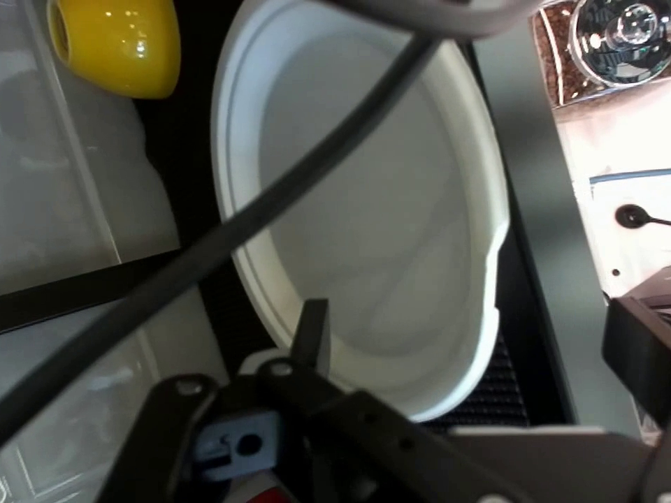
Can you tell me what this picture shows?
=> It's a close view past a dark gripper and a cable, looking at a white oval dish with a raised rim on a dark surface.
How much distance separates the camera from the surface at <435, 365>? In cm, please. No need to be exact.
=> 23 cm
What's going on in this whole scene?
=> A white, rounded dish with nothing in it sits on a dark surface, with black gripper parts in front and a dark cable crossing the view. Translucent plastic containers and a glossy yellow object are on the left. On the right, past a grey strip, there's a bright area with a round, clear, shiny object near the top.
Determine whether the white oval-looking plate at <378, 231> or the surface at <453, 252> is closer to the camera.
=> the surface at <453, 252>
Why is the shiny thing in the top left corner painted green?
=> It's actually yellow, not green.
